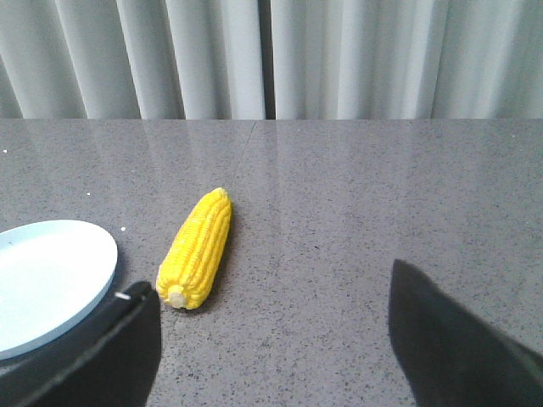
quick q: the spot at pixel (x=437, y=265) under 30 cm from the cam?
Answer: No
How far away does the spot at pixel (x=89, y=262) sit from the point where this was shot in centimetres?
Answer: 44.3 cm
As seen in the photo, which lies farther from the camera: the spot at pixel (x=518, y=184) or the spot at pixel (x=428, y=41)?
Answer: The spot at pixel (x=428, y=41)
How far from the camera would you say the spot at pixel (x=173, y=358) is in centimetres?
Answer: 34.5 cm
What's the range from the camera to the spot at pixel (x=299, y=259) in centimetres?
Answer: 43.8 cm
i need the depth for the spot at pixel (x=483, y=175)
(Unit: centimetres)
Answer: 56.1 cm
